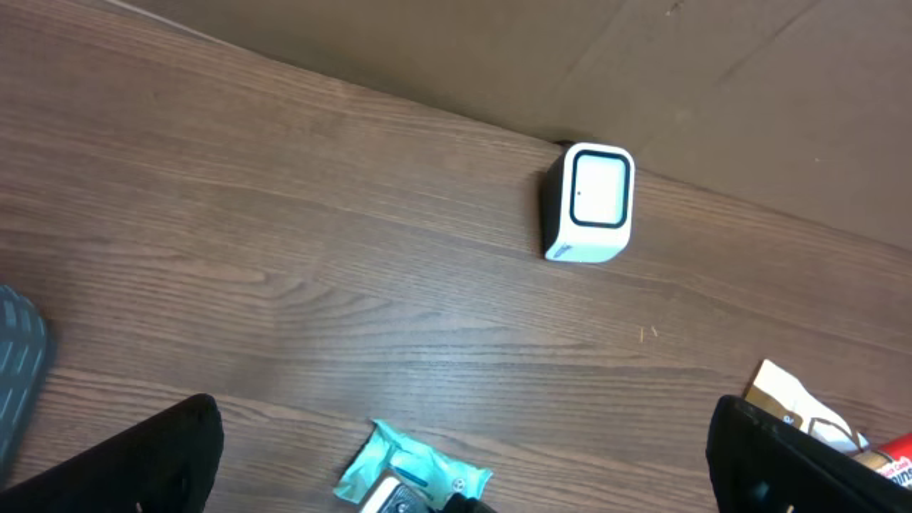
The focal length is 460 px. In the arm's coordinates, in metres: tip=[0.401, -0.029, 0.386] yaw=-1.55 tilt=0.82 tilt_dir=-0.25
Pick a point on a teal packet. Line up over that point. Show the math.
Teal packet: pixel (432, 472)
Where the gripper would land: (344, 412)
Offset right in the picture ≈ 0.089 m
Offset up in the picture ≈ -0.056 m
Picture right, in the arm's axes = (cos(yaw), sin(yaw)) = (cos(-1.55), sin(-1.55)) = (0.021, -1.000)
Picture up, in the arm's axes = (-sin(yaw), cos(yaw)) = (1.000, 0.021)
Move = offset right * picture right + offset up * picture up = 0.089 * (0.021, -1.000) + (-0.056) * (1.000, 0.021) = (-0.054, -0.090) m
Target = tip + move = (0.401, -0.029) + (-0.054, -0.090) = (0.347, -0.119) m
Distance to move = sqrt((-0.054)^2 + (-0.090)^2) = 0.105 m
Lined up before the move (within 0.02 m)? 0.105 >= 0.02, so no
